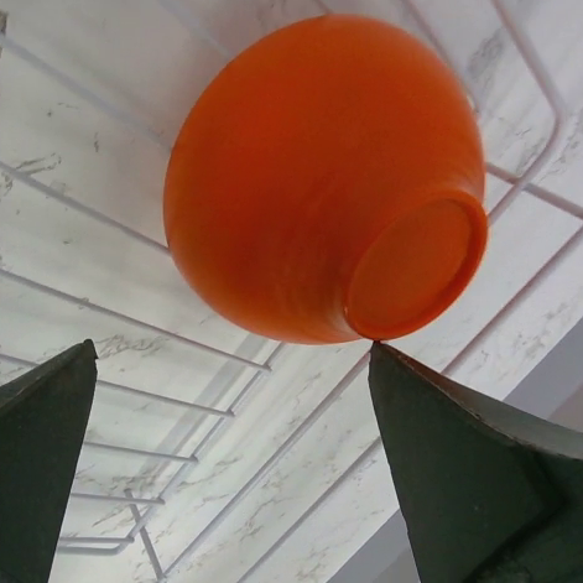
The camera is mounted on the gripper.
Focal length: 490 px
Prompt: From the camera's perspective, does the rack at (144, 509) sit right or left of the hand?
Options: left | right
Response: left

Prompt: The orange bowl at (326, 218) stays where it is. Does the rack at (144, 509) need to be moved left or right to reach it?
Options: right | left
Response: right

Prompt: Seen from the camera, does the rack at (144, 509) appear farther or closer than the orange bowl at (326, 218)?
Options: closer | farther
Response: farther

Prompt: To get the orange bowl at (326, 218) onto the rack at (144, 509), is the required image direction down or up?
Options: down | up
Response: down

